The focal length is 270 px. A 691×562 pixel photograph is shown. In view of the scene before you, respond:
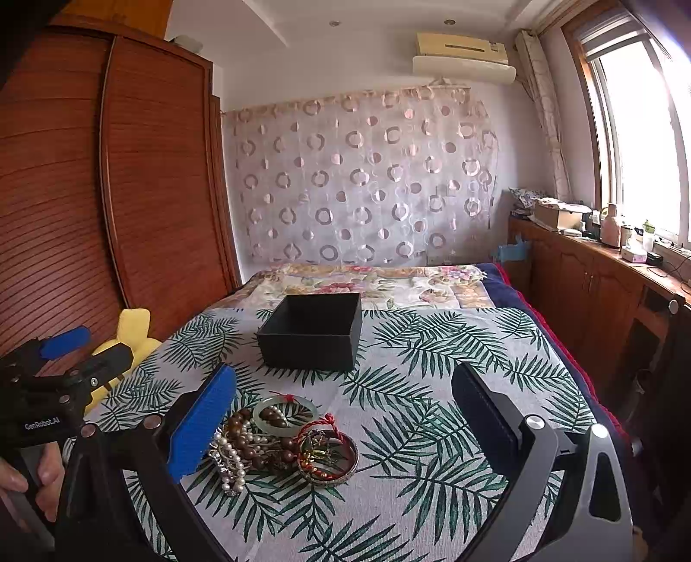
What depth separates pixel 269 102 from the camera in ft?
6.03

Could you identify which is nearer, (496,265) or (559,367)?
(559,367)

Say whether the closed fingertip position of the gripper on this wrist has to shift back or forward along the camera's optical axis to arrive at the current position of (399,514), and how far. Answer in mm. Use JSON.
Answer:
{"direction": "forward", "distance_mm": 25}

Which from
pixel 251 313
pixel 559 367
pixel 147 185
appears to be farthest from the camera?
pixel 147 185

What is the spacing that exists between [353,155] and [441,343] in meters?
1.95

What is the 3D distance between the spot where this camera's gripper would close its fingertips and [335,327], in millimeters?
309

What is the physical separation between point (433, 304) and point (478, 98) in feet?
6.10

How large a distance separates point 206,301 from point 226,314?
2.798ft

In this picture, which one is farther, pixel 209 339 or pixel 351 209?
pixel 351 209

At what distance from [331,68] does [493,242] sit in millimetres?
2038

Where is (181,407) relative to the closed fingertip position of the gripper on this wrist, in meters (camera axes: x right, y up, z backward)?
(-0.056, -0.003, 0.058)

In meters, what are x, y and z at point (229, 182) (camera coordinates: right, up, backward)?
(-1.059, 1.002, -2.141)

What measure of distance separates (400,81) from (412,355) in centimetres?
223.5

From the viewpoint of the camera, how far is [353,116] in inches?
71.07

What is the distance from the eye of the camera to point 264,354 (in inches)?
13.56

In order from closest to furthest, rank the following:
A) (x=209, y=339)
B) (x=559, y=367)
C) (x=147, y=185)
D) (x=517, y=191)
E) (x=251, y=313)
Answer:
(x=559, y=367), (x=209, y=339), (x=251, y=313), (x=147, y=185), (x=517, y=191)

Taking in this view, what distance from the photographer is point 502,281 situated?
1.22 metres

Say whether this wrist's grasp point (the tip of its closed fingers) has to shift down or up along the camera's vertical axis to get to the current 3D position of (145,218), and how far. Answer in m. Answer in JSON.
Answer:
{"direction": "up", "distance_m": 0.330}

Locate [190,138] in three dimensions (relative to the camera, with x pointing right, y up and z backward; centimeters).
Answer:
(-77.0, 76.3, -100.5)

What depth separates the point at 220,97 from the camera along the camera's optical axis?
1.81 m

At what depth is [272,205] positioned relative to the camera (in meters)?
2.19

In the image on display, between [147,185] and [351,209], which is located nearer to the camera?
[147,185]

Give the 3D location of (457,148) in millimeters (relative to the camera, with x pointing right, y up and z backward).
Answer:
(894, 1134, -1761)

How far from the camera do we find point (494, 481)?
0.524 feet

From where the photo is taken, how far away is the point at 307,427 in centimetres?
23.2

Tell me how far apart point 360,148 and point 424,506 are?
2.19 meters

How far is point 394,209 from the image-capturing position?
6.767 feet
